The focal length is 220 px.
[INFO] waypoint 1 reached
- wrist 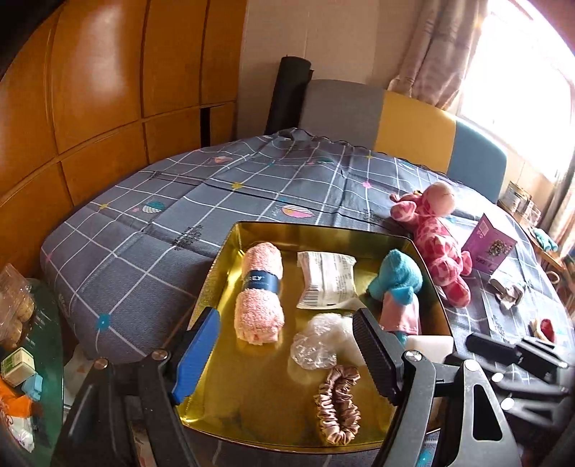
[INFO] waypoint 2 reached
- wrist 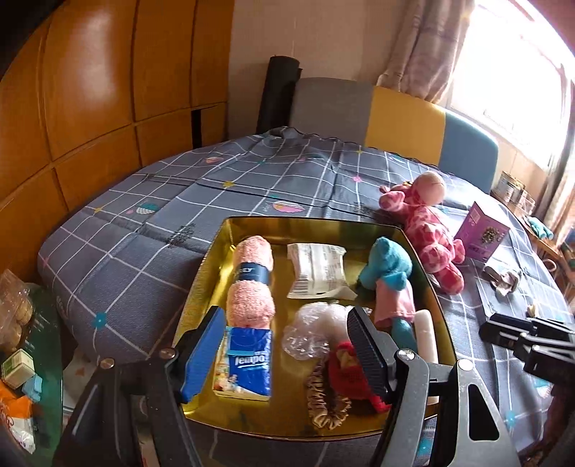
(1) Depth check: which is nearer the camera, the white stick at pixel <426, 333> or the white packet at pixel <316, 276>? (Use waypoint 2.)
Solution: The white stick
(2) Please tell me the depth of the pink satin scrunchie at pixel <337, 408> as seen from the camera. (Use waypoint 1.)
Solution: 16.7 cm
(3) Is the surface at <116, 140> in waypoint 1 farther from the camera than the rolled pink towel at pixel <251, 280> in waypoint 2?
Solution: Yes
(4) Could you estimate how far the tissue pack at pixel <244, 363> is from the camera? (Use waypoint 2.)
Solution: 18.2 cm
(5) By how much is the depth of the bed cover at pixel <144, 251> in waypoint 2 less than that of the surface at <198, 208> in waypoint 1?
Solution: 10.8 cm
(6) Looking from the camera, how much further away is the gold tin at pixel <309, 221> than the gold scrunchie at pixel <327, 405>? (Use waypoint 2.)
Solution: 16.4 cm
